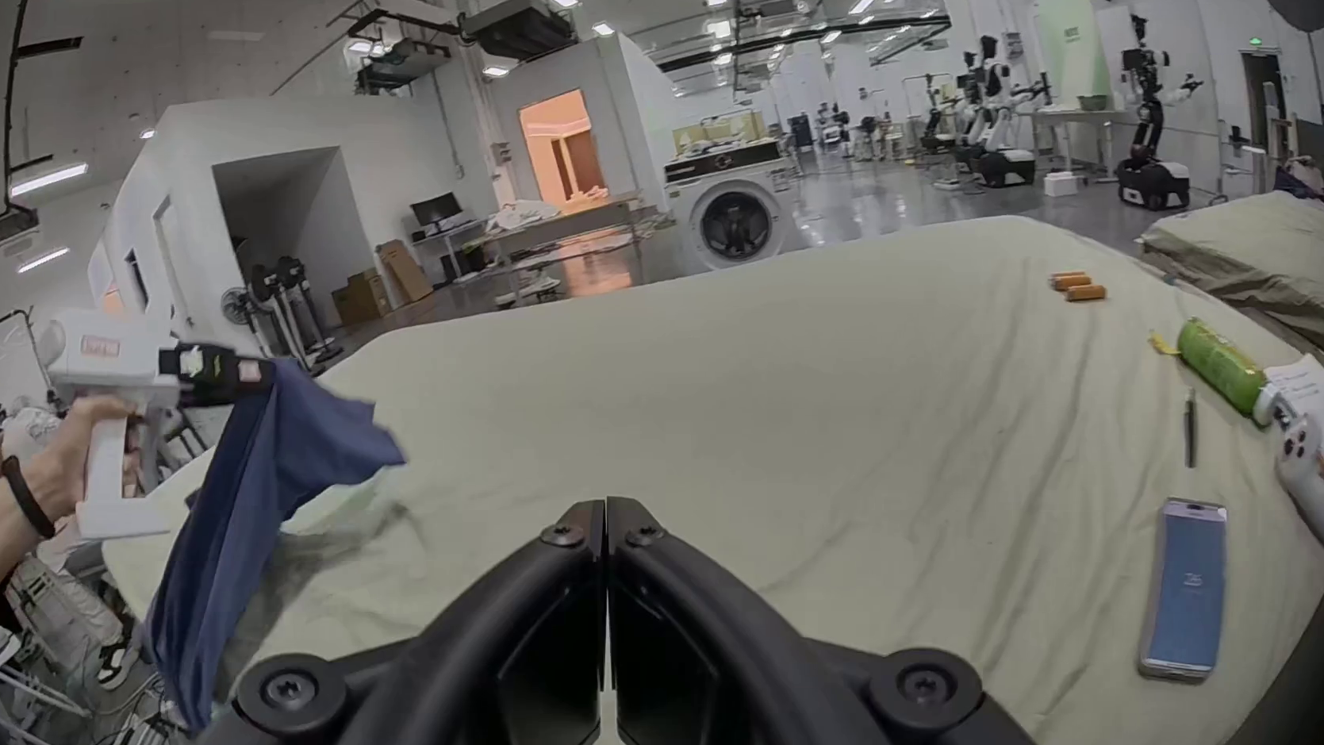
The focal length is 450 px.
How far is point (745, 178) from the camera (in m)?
2.063
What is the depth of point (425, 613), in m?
0.322
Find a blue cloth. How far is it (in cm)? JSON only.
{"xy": [294, 440], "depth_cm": 38.8}
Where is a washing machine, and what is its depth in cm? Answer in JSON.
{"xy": [734, 199], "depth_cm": 216.8}
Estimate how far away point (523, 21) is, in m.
5.335
